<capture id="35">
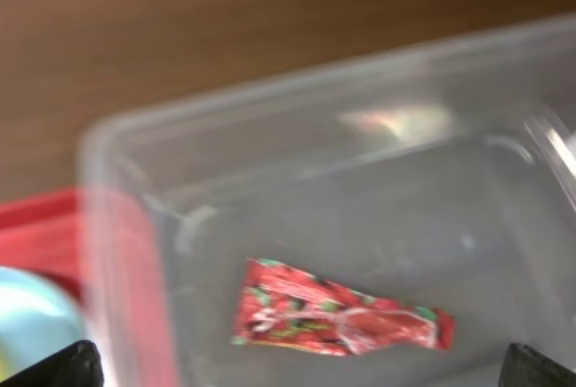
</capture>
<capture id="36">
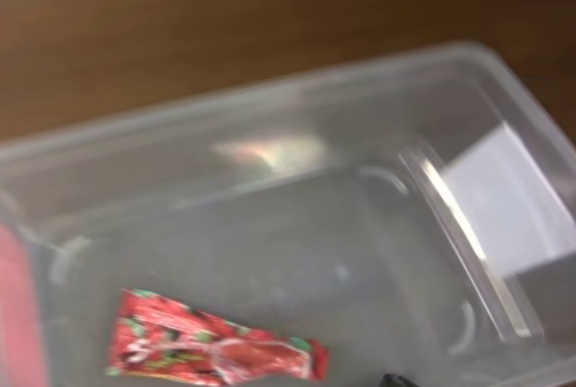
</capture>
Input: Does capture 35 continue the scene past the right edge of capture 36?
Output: no
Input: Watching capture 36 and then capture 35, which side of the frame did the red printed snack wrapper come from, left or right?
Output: left
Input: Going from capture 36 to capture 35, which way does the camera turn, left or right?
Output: left
